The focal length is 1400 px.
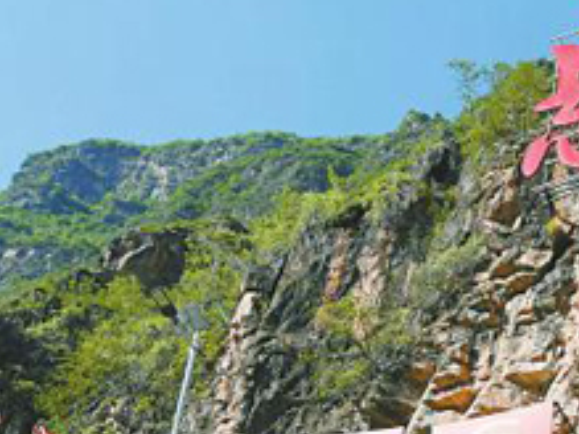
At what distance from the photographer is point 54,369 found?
27983 mm

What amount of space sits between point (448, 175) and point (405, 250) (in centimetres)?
185

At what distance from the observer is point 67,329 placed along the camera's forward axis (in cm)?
2909

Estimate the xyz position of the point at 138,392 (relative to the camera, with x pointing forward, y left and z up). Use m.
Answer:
(25.63, 2.70, -3.19)

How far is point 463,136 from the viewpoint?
79.9 ft

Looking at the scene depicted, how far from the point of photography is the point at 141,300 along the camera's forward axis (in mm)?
29927

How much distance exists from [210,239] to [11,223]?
28.4 m

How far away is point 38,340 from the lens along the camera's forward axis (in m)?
28.6

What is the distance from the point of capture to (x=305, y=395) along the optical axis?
67.0 feet

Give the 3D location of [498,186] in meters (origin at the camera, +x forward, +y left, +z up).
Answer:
(21.01, -3.15, 0.47)

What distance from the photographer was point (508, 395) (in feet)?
56.7

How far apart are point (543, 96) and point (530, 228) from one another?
3.85m

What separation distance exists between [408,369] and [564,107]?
453 cm

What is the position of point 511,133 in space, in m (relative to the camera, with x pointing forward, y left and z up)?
(22.49, -3.59, 1.35)

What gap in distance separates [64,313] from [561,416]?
15603mm

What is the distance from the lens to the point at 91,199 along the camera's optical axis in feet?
221

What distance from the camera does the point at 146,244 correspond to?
32.0 meters
